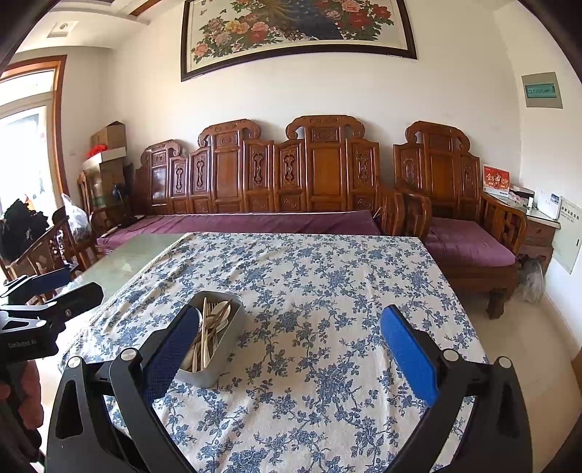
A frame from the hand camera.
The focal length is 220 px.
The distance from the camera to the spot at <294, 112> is 134.6 cm.
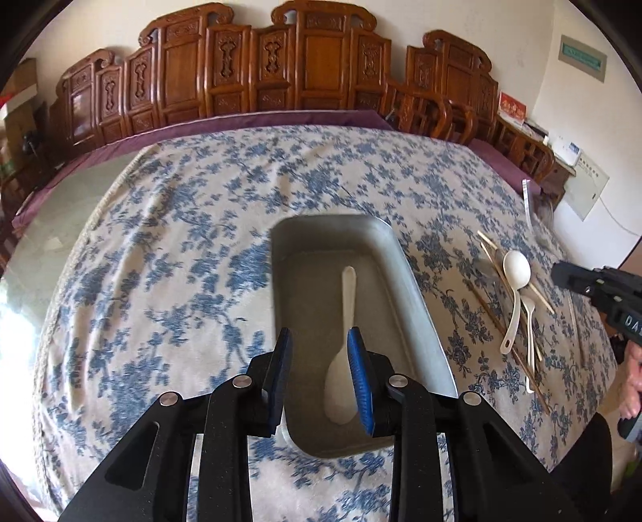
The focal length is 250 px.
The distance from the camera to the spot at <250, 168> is 39.5 cm.
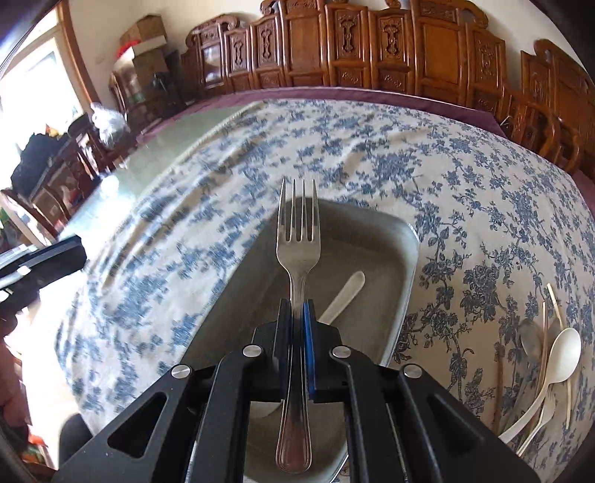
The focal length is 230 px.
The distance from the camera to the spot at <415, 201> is 24.8 cm.
